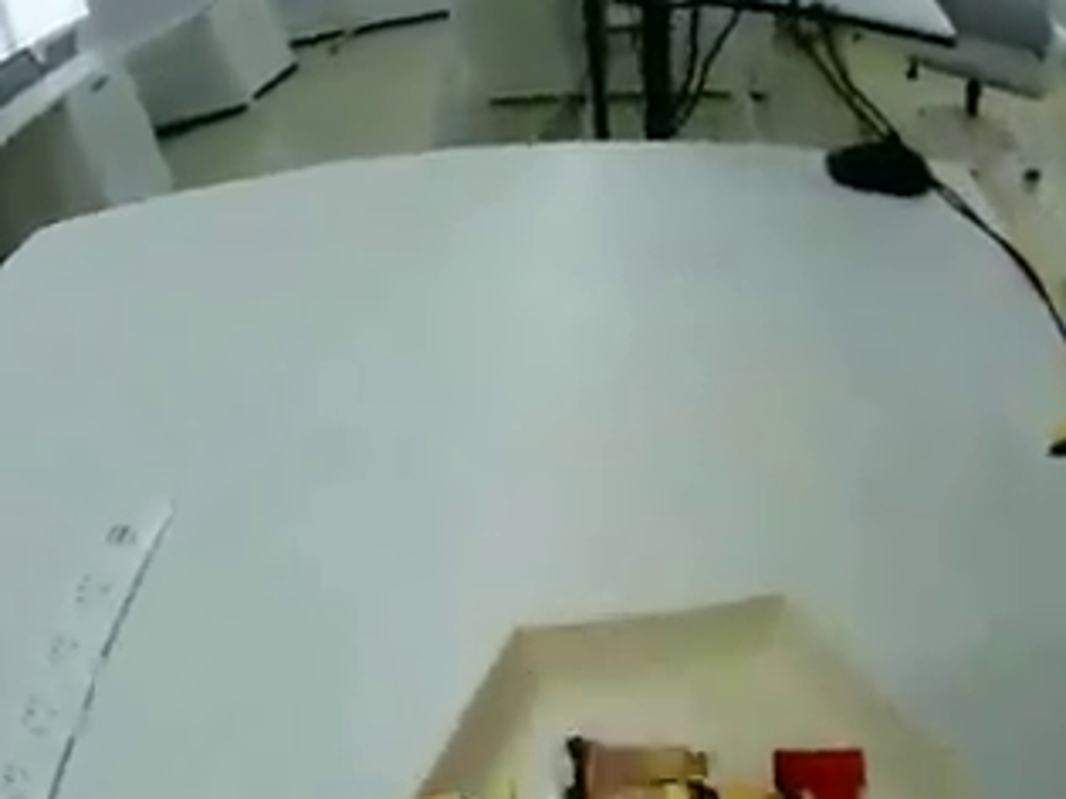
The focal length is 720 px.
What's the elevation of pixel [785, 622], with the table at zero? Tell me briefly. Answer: It's 2.5 centimetres up.
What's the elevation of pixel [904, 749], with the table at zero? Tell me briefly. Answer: Its height is 2.0 centimetres.
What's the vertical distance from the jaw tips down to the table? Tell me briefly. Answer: The drop is 15.7 centimetres.
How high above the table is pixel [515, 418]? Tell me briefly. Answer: It's 0.0 centimetres up.
